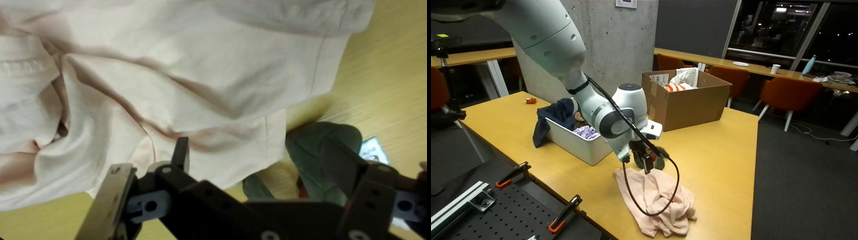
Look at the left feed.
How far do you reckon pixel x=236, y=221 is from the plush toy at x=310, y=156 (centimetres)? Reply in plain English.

The 3D distance between pixel x=236, y=221 and the plush toy at x=310, y=156 comes to 17.2 centimetres.

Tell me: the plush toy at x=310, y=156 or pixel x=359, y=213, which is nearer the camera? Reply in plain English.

Depth-wise, of the plush toy at x=310, y=156 and pixel x=359, y=213, the nearer is pixel x=359, y=213.

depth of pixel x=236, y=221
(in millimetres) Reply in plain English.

The range from the camera to pixel x=236, y=221 is 75 millimetres.

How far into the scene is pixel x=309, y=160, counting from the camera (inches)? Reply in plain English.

The range from the camera to pixel x=309, y=160 is 8.9 inches.

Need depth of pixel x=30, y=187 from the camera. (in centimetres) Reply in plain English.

The z-distance from the camera to pixel x=30, y=187 is 22.4 centimetres.

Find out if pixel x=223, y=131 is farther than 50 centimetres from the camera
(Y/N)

N

